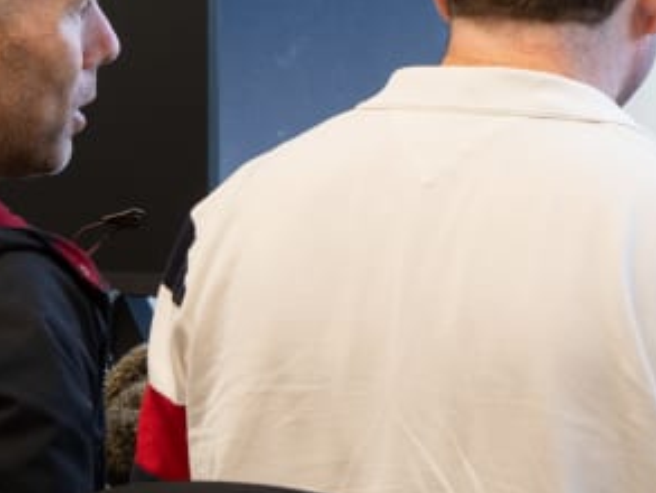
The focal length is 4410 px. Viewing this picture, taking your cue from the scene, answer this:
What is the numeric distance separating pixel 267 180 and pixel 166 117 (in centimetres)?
221

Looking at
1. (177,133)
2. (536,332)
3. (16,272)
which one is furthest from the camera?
(177,133)

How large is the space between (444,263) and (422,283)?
0.06ft

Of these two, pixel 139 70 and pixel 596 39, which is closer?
pixel 596 39

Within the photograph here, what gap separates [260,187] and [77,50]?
88 centimetres

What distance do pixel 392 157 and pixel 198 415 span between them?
27 centimetres

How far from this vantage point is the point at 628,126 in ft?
9.52

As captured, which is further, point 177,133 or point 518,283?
point 177,133

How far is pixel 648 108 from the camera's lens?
4530 millimetres

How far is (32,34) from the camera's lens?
375 centimetres

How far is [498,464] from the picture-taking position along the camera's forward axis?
2.72 metres

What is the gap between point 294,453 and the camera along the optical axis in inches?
114

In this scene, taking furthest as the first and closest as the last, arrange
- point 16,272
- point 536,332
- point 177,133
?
1. point 177,133
2. point 16,272
3. point 536,332

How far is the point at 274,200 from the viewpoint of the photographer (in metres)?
2.97

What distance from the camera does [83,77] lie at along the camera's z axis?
3.95 metres

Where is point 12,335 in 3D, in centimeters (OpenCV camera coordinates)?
(-23, 6, 320)

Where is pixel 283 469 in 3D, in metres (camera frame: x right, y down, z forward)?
(-0.03, 0.15, 2.91)

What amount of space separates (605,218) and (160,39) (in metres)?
2.54

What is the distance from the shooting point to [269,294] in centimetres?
293

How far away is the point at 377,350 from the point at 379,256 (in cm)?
7

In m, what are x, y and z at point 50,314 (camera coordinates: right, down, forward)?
(-0.21, 0.05, 3.26)

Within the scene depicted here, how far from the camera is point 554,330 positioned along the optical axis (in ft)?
8.86

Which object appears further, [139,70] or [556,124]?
[139,70]
